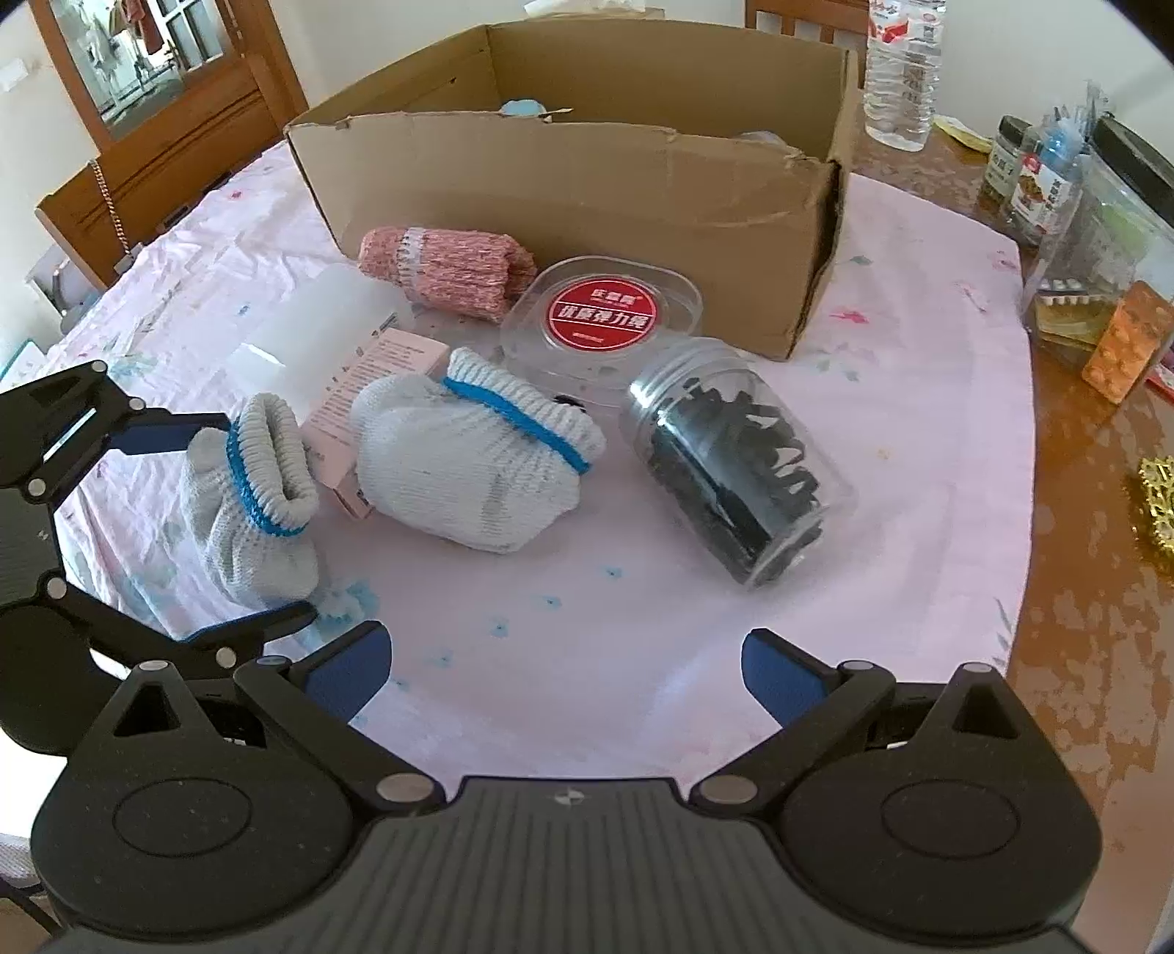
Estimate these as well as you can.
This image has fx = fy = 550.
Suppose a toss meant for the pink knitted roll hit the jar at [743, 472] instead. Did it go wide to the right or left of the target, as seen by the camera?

right

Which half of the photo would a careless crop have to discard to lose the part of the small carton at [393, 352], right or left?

left

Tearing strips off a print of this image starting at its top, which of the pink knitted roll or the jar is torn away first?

the pink knitted roll

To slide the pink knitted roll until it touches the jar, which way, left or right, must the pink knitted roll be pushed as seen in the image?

right

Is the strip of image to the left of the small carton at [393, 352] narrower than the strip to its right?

yes

